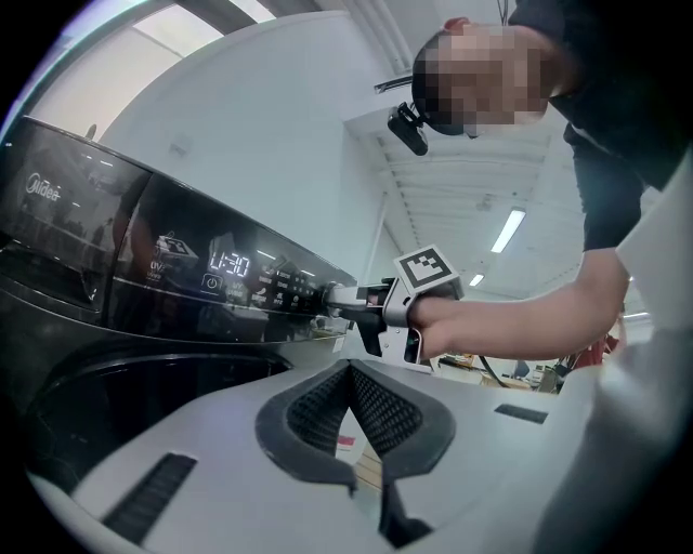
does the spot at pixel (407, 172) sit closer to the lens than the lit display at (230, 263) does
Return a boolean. False
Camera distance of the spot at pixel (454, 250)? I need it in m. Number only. 3.55
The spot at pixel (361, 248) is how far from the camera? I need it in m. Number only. 1.94
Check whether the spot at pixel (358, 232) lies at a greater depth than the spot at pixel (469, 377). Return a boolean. False
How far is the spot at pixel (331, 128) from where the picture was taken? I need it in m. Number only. 1.14
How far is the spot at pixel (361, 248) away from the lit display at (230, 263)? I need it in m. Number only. 1.86
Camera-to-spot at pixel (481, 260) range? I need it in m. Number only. 3.45
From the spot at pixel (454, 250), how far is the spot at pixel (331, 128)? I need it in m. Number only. 3.72
